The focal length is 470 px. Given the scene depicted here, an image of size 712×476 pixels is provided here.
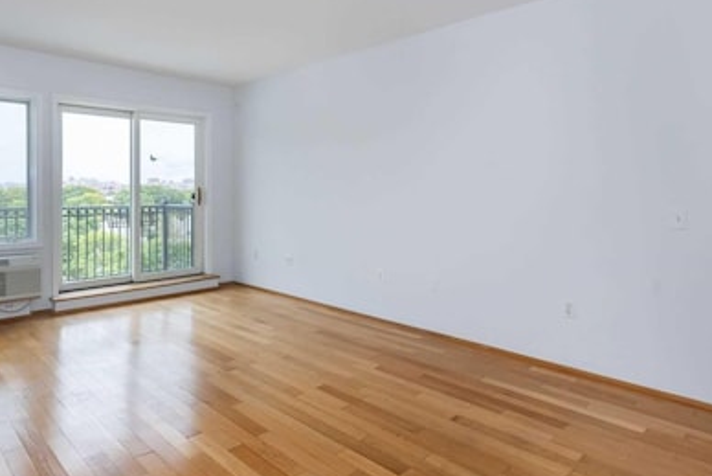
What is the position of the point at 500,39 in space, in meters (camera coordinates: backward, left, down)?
(-3.60, -1.09, -1.54)

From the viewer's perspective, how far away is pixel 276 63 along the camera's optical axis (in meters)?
4.94

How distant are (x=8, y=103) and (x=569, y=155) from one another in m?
5.02

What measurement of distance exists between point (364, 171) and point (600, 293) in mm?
2241

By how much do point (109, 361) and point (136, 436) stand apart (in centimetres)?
120

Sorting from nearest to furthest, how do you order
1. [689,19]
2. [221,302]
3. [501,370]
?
[689,19] → [501,370] → [221,302]

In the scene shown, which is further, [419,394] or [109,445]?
[419,394]

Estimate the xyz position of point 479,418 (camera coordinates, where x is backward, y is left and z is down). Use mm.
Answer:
(-2776, -655, 964)

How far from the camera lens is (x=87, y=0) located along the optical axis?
3088mm

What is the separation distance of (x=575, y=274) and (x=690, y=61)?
148cm

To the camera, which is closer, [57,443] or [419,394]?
[57,443]

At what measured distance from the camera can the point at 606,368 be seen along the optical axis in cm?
336

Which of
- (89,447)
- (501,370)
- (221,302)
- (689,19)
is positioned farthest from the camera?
(221,302)

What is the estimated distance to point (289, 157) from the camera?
539cm

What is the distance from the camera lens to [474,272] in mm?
3911

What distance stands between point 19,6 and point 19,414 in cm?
287

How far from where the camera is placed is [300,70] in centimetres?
516

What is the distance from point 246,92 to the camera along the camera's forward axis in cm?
584

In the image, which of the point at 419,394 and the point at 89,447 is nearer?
the point at 89,447

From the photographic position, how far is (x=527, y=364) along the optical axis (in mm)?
3622

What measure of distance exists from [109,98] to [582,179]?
182 inches

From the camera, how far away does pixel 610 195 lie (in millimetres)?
3254

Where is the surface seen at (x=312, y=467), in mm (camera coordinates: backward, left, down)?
(-2208, 210, 1011)
